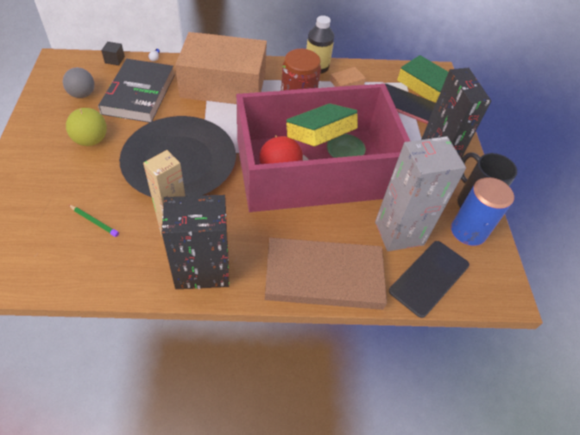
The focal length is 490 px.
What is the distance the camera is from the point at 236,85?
1.06 metres

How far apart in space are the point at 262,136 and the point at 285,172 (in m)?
0.21

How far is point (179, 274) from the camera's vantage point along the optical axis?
77.9 centimetres

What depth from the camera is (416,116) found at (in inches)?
43.75

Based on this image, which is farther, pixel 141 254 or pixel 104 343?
pixel 104 343

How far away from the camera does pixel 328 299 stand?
81.0 centimetres

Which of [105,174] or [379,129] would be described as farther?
[379,129]

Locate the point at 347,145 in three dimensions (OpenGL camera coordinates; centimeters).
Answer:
(12.1, 15.3, -104.3)

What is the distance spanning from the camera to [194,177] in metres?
0.96

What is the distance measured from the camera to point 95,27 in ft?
6.98

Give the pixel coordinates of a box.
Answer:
[458, 110]

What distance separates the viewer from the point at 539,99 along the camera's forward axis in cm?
250.0

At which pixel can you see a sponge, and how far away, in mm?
[322,124], 865 mm

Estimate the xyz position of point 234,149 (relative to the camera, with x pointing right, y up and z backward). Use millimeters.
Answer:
(-114, 139, -998)

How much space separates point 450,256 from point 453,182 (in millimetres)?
180

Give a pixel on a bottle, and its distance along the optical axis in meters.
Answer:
[322, 41], 1.123 meters

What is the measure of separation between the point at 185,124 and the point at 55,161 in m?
0.28

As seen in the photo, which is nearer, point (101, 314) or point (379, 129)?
point (101, 314)

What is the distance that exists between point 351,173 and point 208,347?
37.82 inches

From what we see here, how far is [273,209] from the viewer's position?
934 mm
